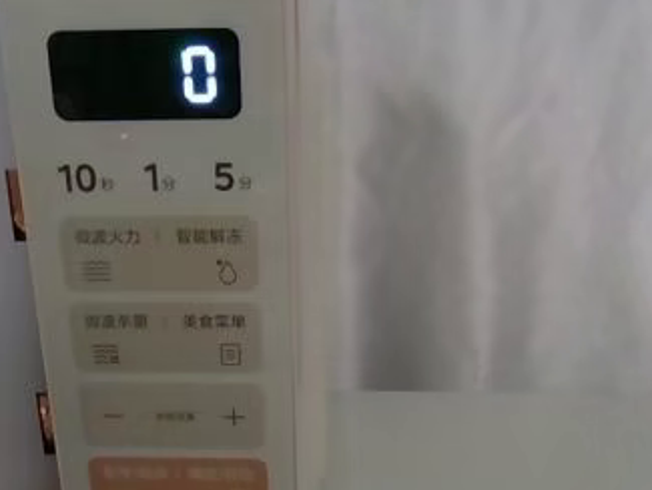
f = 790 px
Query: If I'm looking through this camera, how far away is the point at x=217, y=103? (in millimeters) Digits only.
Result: 223
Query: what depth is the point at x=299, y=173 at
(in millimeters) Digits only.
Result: 232
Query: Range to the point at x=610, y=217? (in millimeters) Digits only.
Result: 583
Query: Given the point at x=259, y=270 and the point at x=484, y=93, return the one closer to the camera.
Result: point at x=259, y=270
